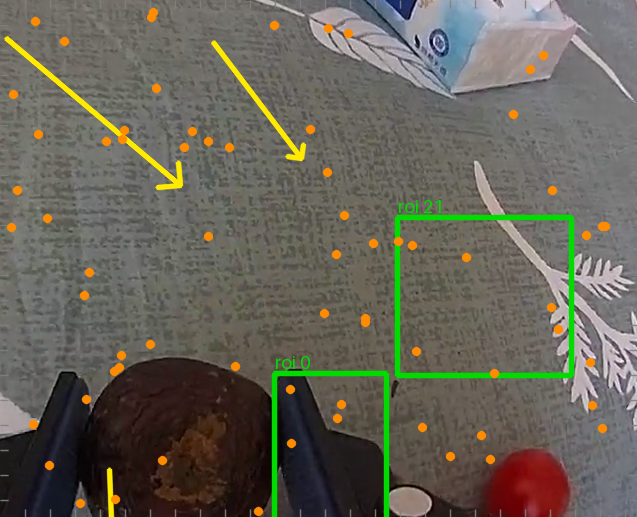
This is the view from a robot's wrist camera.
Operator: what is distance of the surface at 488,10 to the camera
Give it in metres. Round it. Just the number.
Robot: 0.24
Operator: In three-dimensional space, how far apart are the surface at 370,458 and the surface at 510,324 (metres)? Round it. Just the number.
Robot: 0.13
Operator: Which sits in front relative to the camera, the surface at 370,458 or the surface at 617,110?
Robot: surface at 370,458
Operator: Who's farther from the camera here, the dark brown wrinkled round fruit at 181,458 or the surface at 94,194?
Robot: surface at 94,194
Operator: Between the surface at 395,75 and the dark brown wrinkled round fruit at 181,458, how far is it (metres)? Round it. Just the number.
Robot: 0.20
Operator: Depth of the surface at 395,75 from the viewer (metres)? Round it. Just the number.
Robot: 0.26
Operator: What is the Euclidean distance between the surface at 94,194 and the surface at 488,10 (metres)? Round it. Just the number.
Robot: 0.18
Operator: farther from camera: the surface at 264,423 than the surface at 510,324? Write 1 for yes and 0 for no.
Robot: 0
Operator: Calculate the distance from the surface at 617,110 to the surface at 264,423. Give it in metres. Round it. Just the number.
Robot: 0.32
